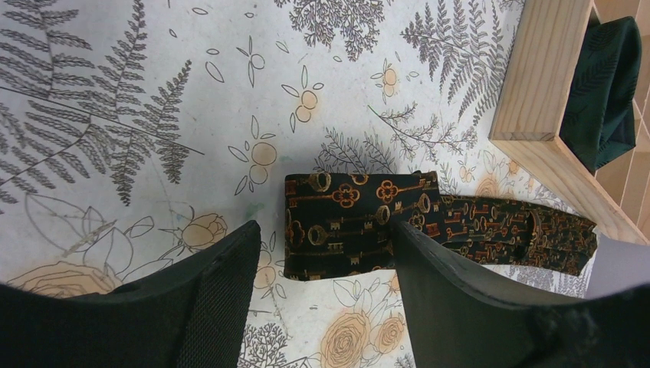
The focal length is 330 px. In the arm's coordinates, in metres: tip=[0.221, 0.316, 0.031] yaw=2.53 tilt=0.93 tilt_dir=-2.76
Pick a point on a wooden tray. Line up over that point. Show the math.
Wooden tray: at (522, 126)
Going straight down, the gripper lands at: (326, 228)
Offset right in the picture: about 0.191 m
Offset up in the picture: about 0.050 m
Picture right, in the arm's axes = (cos(yaw), sin(yaw)) = (cos(2.53), sin(2.53)) = (-0.819, 0.574)
Picture up, in the arm's axes = (-sin(yaw), cos(yaw)) = (-0.574, -0.819)
Move = offset right * picture right + offset up * picture up = 0.191 * (-0.819, 0.574) + 0.050 * (-0.574, -0.819) = (-0.185, 0.069) m
Target = tip + move = (0.221, 0.316) + (-0.185, 0.069) = (0.036, 0.385) m
Distance to move = sqrt((-0.185)^2 + 0.069^2) = 0.197 m
Already lined up (within 0.02 m)? 0.197 >= 0.02, so no
